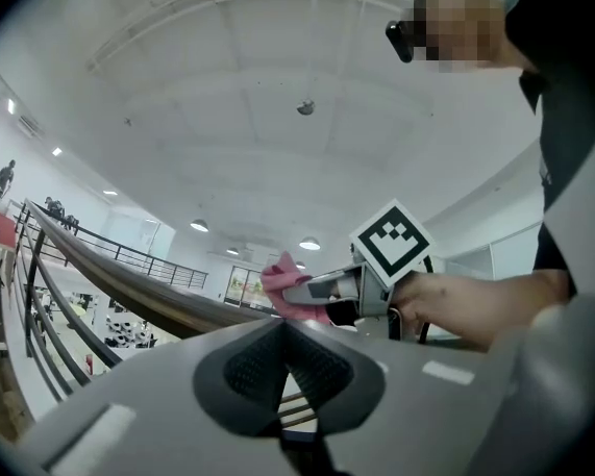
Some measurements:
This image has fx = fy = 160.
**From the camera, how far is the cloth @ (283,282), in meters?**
0.204 meters.

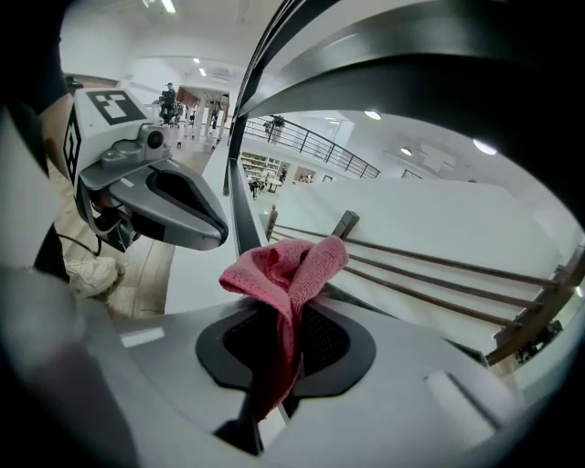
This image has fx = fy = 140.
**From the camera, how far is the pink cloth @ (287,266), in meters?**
0.099 meters.

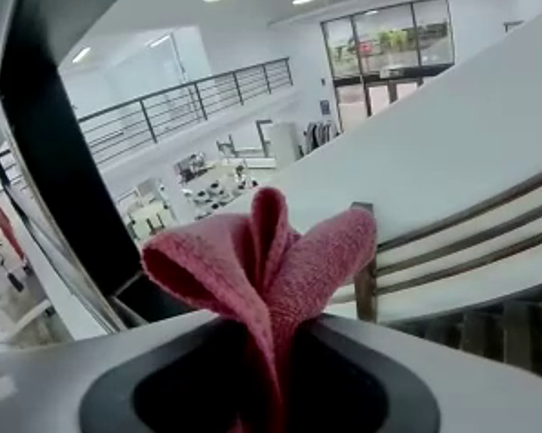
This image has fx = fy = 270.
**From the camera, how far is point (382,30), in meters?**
5.427 meters.

